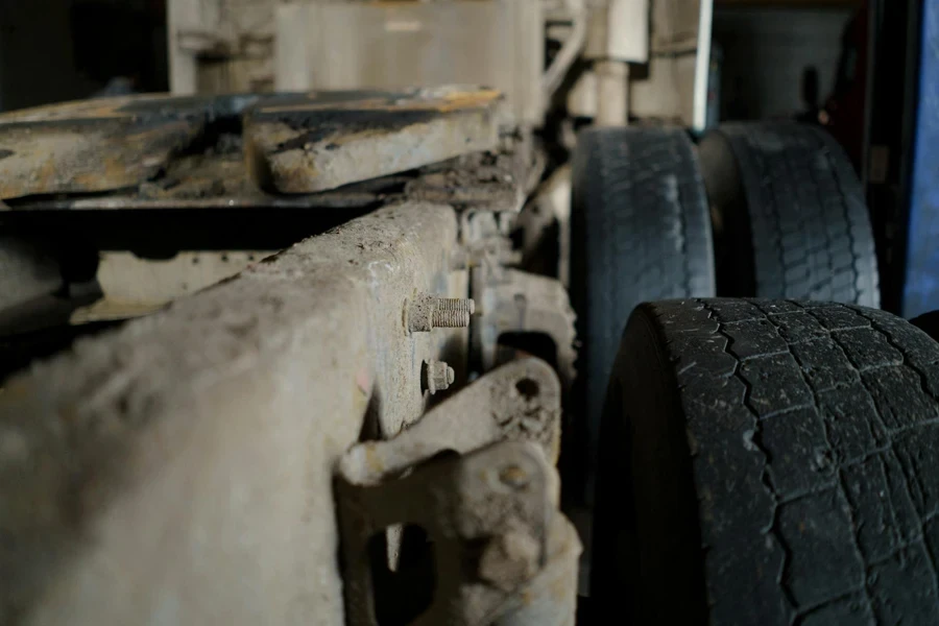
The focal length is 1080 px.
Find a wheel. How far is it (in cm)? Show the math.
Pixel: (629, 244)
Edges: (588, 491), (654, 128)
Size in pixels = √((654 - 588)² + (491 - 128)²) = 369 px
Physical size ≈ 69.8 cm
Depth = focal length × physical size / size in pixels = 1080 × 69.8 / 369 = 204.3 cm
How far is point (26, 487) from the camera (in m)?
0.97
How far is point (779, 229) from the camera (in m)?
2.06
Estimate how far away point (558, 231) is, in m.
2.75
